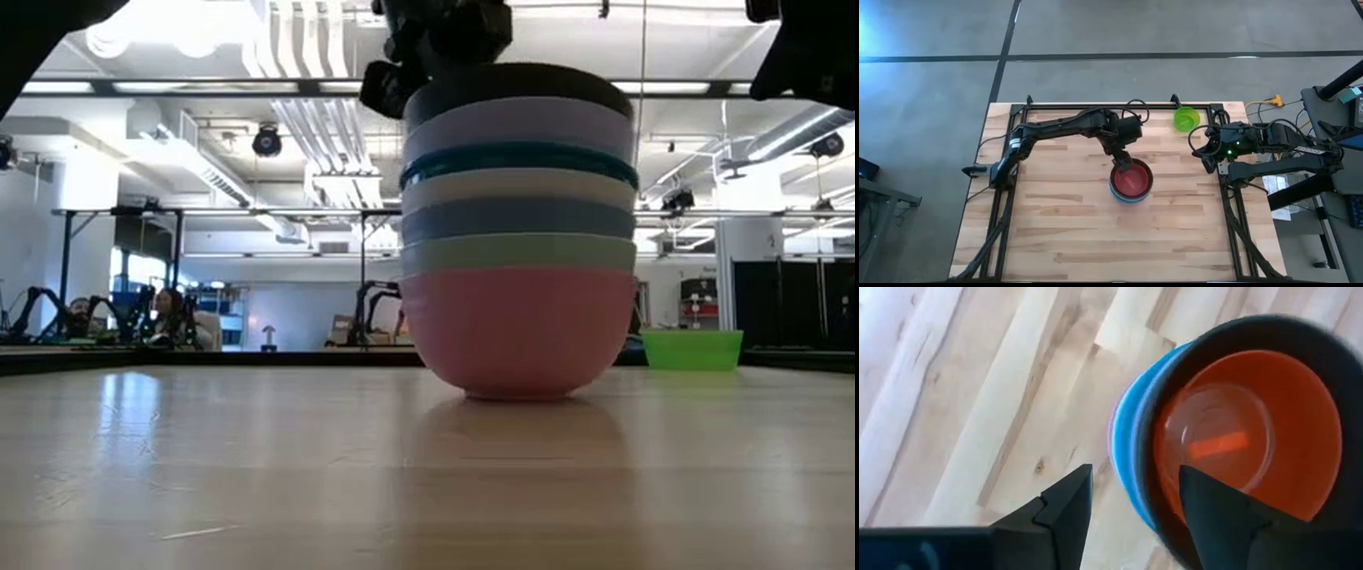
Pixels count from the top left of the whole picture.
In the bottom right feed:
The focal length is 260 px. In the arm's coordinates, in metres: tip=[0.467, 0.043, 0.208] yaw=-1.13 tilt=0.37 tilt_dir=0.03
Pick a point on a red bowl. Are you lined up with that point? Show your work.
Red bowl: at (1245, 436)
Spot straight below the gripper: (1127, 467)
Error right in the image ≈ 0.101 m
Error up in the image ≈ 0.014 m
Image right, in the arm's axes = (cos(yaw), sin(yaw)) = (cos(-1.13), sin(-1.13)) = (0.427, -0.904)
Image up, in the arm's axes = (-sin(yaw), cos(yaw)) = (0.904, 0.427)
Move = error right × image right + error up × image up = 0.101 × (0.427, -0.904) + 0.014 × (0.904, 0.427) = (0.056, -0.085) m
Target = tip + move = (0.467, 0.043) + (0.056, -0.085) = (0.523, -0.042) m
Distance to move = √(0.056² + (-0.085)²) = 0.102 m
Lined up (within 0.02 m)? 0.102 ≥ 0.02, so no
